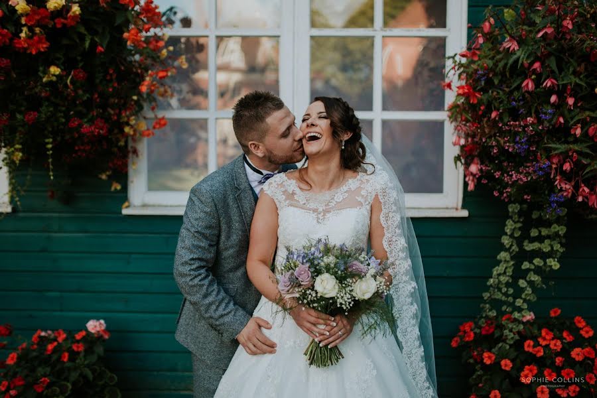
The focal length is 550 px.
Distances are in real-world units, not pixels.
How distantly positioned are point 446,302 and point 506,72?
1463mm

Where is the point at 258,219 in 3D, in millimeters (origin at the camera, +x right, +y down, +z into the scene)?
(-176, 92, 2418)

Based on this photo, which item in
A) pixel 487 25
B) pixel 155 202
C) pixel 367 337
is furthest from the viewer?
pixel 155 202

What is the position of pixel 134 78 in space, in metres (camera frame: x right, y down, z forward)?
(-0.94, -0.69, 3.18)

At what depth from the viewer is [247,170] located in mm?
2617

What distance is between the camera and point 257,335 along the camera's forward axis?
2.34 m

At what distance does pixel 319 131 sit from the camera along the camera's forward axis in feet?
7.90

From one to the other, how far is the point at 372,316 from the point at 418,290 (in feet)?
1.41

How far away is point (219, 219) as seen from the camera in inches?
96.1

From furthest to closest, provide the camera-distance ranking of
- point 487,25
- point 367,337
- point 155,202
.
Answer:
1. point 155,202
2. point 487,25
3. point 367,337

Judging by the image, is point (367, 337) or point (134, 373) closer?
point (367, 337)

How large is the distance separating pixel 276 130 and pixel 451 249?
5.06ft

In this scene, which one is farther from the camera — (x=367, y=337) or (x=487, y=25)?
(x=487, y=25)

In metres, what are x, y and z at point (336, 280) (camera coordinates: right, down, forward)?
(0.14, 0.29, 2.00)

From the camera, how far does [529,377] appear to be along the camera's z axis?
299 centimetres

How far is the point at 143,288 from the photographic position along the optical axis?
353 cm

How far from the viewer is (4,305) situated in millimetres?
3568

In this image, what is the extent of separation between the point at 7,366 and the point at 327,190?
224 cm

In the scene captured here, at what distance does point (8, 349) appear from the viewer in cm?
358

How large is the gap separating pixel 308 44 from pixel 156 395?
2.45 meters

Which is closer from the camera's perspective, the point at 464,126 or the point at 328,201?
the point at 328,201

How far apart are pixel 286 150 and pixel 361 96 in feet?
3.84

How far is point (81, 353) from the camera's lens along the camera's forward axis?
126 inches
